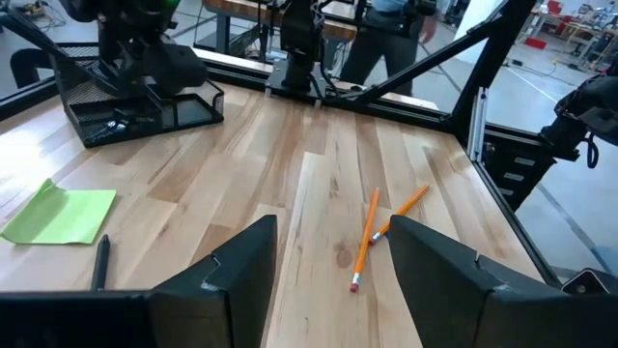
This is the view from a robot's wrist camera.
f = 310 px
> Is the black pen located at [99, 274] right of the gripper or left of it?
Left, no doubt.
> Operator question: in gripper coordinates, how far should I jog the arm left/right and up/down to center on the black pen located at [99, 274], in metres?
To center the black pen located at [99, 274] on the tool axis, the gripper moves 0.20 metres to the left and 0.12 metres down.
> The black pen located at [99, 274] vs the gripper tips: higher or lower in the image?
In the image, the black pen located at [99, 274] appears lower than the gripper tips.
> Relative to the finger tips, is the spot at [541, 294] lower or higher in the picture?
In the picture, the spot at [541, 294] appears lower than the finger tips.
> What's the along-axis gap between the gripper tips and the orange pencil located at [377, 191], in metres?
Something like 0.33 metres.
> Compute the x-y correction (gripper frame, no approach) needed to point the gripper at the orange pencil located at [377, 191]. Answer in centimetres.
Shift 9 centimetres to the right and 12 centimetres down.
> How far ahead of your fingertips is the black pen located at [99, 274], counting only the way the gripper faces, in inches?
5 inches from the fingertips.
